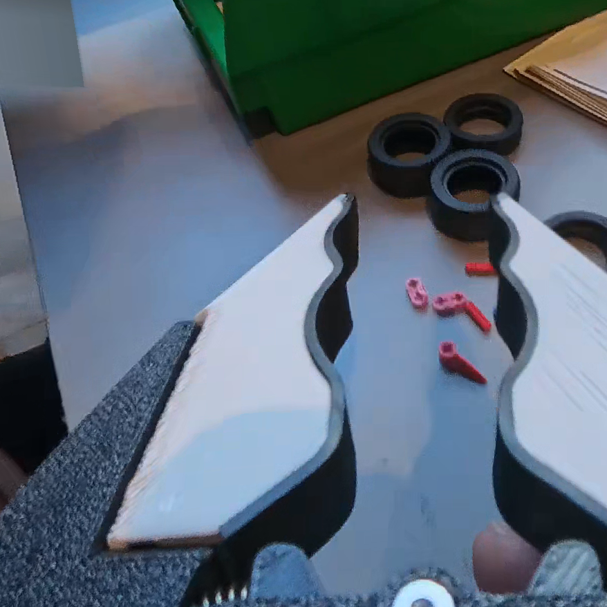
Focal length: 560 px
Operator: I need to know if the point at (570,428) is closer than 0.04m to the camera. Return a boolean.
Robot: False
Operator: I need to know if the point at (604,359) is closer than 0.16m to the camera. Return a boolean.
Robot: True
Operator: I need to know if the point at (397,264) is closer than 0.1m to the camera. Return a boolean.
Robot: False
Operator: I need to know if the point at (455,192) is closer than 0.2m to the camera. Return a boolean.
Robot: False
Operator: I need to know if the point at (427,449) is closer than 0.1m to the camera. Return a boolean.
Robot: False
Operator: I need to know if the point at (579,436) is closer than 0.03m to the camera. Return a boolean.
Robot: False
